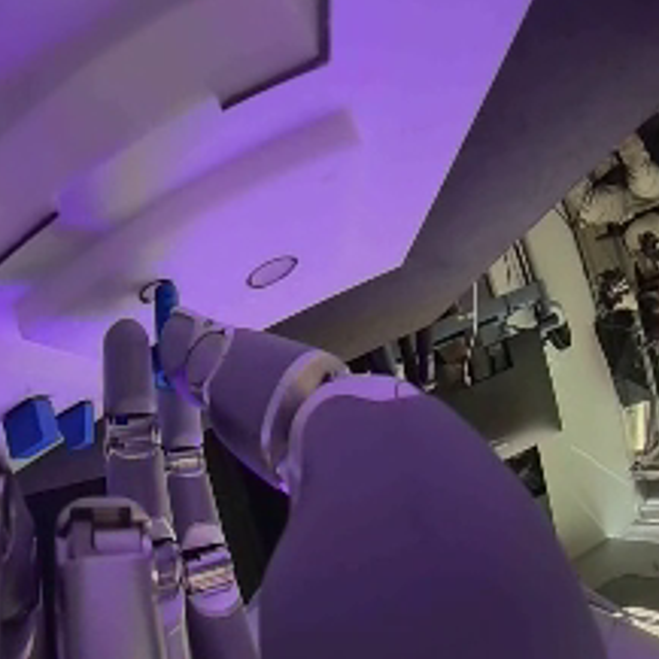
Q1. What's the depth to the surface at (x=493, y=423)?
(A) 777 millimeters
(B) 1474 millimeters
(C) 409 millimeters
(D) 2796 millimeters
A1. B

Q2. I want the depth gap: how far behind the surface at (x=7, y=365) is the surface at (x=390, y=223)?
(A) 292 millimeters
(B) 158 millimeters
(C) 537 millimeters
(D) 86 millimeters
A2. D

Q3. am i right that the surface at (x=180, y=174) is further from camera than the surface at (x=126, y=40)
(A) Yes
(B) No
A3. A

